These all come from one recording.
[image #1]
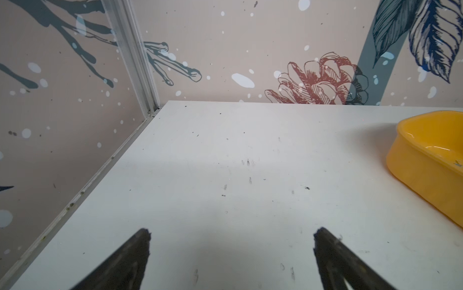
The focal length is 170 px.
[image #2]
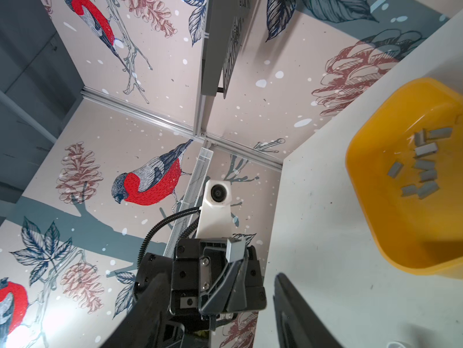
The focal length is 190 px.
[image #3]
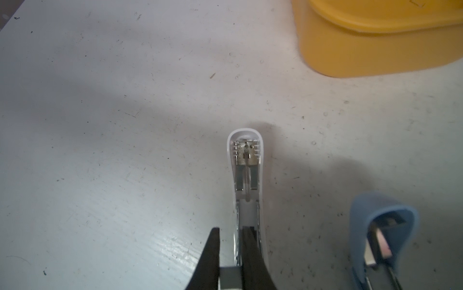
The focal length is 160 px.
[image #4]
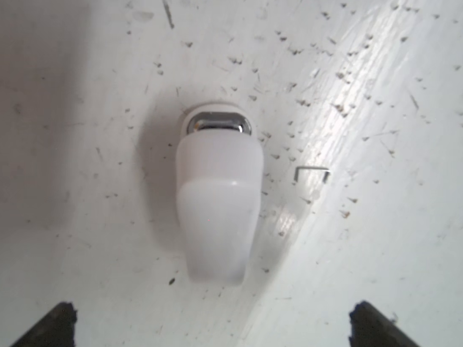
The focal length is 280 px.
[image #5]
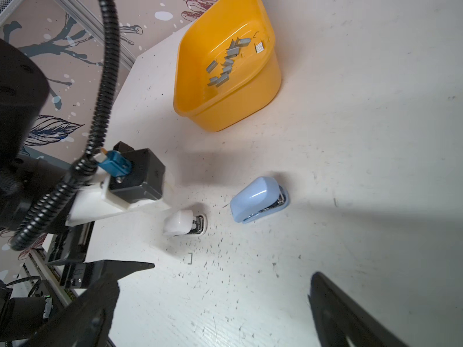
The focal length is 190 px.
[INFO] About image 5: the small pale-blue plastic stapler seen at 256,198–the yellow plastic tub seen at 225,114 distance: 13.3 cm
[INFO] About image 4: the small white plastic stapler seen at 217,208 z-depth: 8.0 cm
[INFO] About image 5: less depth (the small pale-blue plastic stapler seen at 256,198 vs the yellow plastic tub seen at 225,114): the small pale-blue plastic stapler
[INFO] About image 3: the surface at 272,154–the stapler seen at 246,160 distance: 3.6 cm
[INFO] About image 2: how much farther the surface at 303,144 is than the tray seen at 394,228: 44.7 cm
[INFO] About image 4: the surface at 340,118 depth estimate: 11.0 cm
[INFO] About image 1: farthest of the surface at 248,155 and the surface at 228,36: the surface at 228,36
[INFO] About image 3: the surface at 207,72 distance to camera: 18.7 cm
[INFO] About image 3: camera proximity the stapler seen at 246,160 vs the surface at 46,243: the stapler seen at 246,160
